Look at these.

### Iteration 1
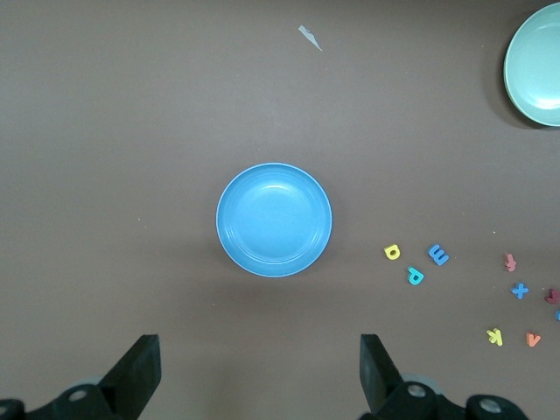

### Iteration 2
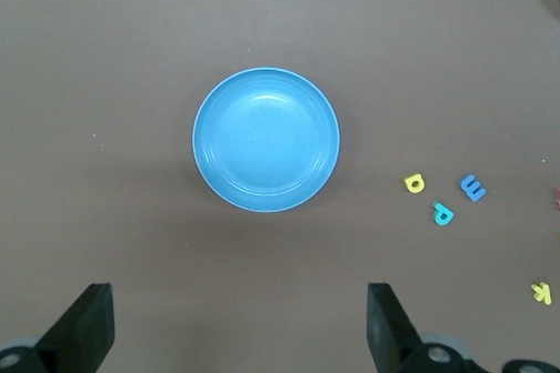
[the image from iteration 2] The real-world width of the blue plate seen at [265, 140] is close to 19.8 centimeters.
